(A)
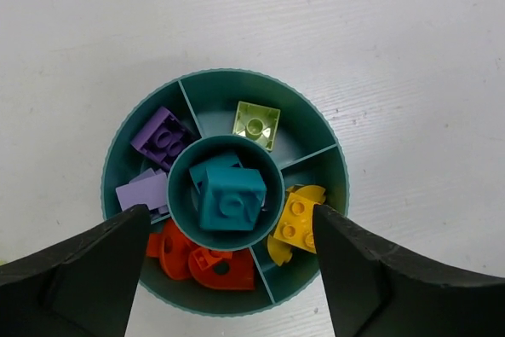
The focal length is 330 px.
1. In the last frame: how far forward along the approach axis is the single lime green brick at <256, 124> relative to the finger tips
4.1 inches
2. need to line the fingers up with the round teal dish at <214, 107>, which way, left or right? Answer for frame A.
left
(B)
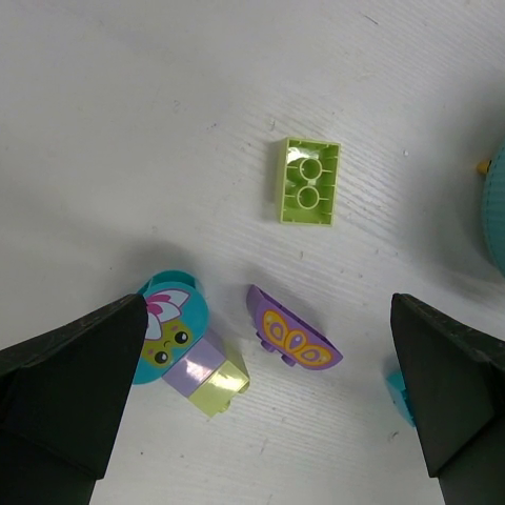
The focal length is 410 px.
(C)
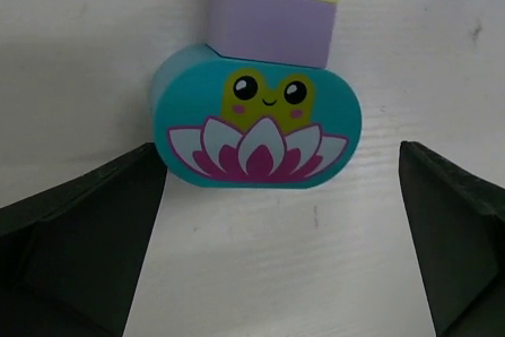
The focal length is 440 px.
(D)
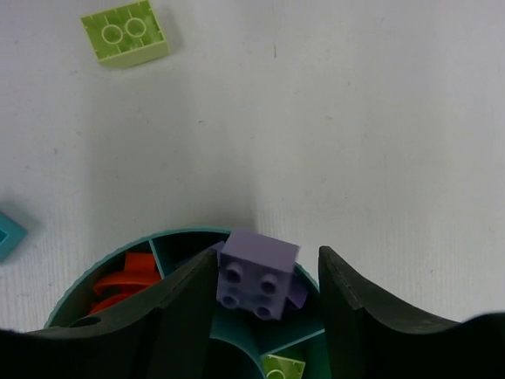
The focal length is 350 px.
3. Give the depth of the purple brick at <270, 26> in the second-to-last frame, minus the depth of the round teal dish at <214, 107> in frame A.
-5.6 inches
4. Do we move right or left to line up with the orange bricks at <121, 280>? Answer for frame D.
left
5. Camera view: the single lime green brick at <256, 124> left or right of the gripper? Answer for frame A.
right
